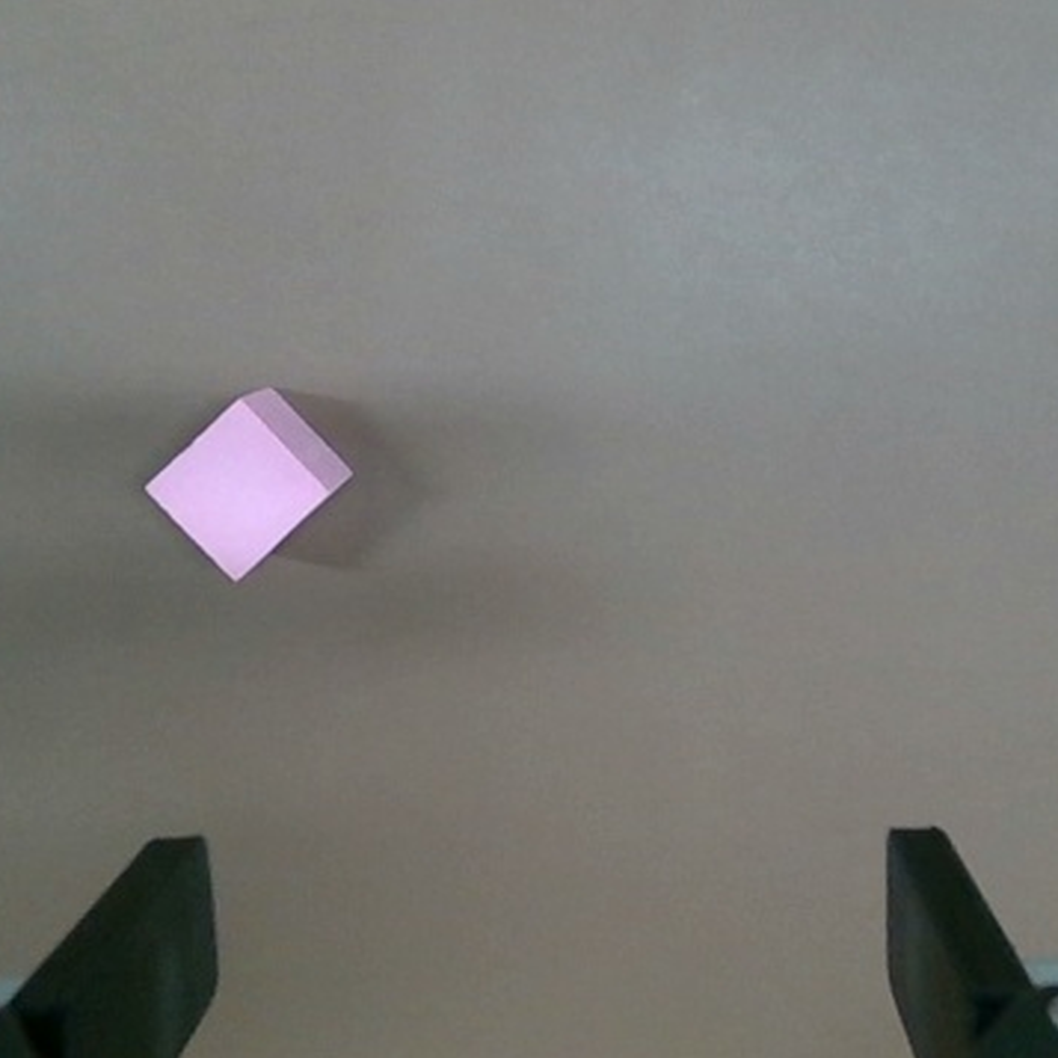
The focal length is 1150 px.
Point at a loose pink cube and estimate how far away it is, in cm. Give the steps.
Position in the image: (253, 484)
Edge pixels: (187, 538), (308, 425)
Size in pixels = √((308 − 187)² + (538 − 425)²) = 166 px
Physical size ≈ 7.6 cm
Depth = focal length × physical size ÷ size in pixels = 1150 × 7.6 ÷ 166 = 52.7 cm
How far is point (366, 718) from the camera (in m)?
0.598
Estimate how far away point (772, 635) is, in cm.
59.8
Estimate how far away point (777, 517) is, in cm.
58.9
